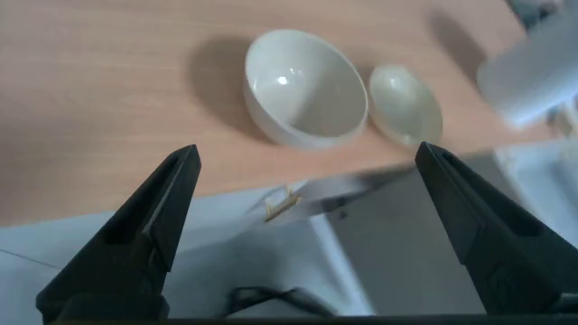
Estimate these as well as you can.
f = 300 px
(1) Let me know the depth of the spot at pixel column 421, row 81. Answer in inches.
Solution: 18.8
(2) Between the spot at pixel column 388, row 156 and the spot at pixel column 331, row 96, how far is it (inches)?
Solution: 4.4
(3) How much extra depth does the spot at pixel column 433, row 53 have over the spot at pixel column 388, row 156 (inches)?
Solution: 7.6
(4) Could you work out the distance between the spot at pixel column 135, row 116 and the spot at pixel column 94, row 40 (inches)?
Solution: 3.4
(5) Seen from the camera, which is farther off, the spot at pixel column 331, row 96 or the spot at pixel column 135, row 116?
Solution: spot at pixel column 331, row 96
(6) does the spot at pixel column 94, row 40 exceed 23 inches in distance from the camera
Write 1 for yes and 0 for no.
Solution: 0
